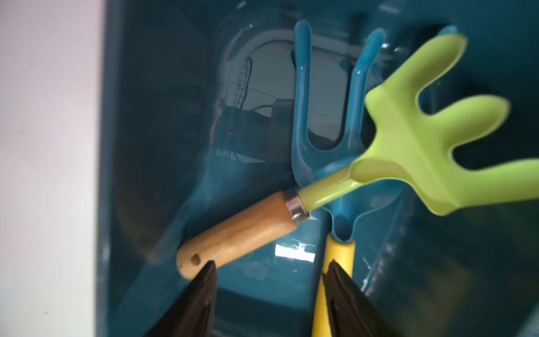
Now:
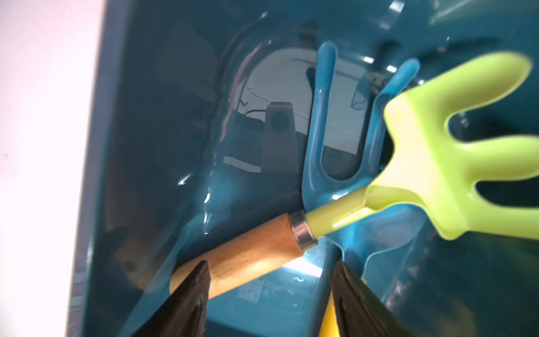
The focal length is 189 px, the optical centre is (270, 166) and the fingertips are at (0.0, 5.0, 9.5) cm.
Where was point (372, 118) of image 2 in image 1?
[351, 91]
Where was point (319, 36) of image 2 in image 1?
[297, 15]
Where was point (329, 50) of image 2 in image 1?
[304, 28]
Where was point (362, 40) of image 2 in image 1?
[335, 14]
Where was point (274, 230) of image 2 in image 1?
[270, 207]
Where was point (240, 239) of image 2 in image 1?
[239, 216]
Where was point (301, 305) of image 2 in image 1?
[300, 270]
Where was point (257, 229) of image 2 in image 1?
[254, 207]
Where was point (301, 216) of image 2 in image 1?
[294, 192]
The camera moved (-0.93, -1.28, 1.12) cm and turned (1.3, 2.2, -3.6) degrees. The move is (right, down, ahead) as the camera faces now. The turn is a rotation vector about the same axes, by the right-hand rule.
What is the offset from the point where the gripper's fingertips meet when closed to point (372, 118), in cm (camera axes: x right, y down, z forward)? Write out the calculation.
Match in image 1: (351, 91)
Lens distortion: small
With the camera's turn undone = (351, 91) rotated by (-1.3, -2.2, 3.6) degrees = (346, 102)
Parallax in x = 346 - 372 = -26 px
Pixels from centre = 346 - 270 = 76 px
Depth = (focal length * move right - pixels from centre * move ahead) / parallax = (189 * (-0.93) - 76 * 1.12) / (-26) = (-175.77 - 85.12) / (-26) = -260.89 / (-26) = 10.0 cm
Right of the camera = (x - centre x) * depth / focal length = (372 - 270) * 10.0 / 189 = 5.4 cm
Down from the camera = (y - centre y) * depth / focal length = (118 - 166) * 10.0 / 189 = -2.5 cm
Offset = (right, down, depth) - fingertips = (5.4, -2.5, 10.0) - (0.0, 5.0, 9.5) = (5.4, -7.5, 0.5) cm
Is that point where the fingertips would close? no
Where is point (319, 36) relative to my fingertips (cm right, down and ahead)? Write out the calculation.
Match in image 1: (297, 15)
Lens distortion: small
With the camera's turn undone = (297, 15) rotated by (-1.3, -2.2, 3.6) degrees = (298, 24)
Parallax in x = 298 - 319 = -21 px
Pixels from centre = 298 - 270 = 28 px
Depth = (focal length * move right - pixels from centre * move ahead) / parallax = (189 * (-0.93) - 28 * 1.12) / (-21) = (-175.77 - 31.36) / (-21) = -207.13 / (-21) = 9.9 cm
Right of the camera ~ 2.6 cm
Down from the camera ~ -6.4 cm
Offset = (right, down, depth) - fingertips = (2.6, -6.4, 9.9) - (0.0, 5.0, 9.5) = (2.6, -11.4, 0.4) cm
Is that point where the fingertips would close? no
